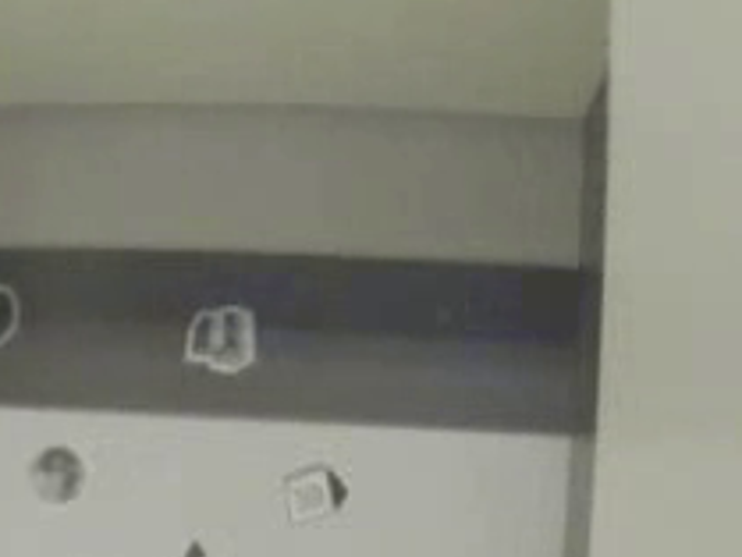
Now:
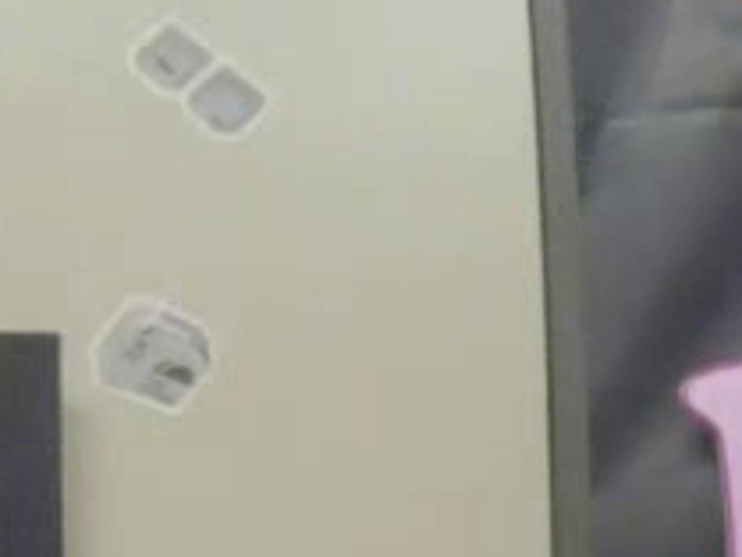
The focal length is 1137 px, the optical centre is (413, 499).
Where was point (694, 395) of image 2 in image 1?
out of view
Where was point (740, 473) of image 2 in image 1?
out of view
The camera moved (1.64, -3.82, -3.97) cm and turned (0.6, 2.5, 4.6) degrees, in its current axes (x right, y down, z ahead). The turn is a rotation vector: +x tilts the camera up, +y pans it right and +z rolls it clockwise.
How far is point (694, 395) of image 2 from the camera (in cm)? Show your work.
Same point in image 1: out of view, so can't triangulate
Depth by eye ≈ 104.0 cm
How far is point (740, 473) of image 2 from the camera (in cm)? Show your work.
Same point in image 1: out of view, so can't triangulate
Depth by eye ≈ 103.0 cm
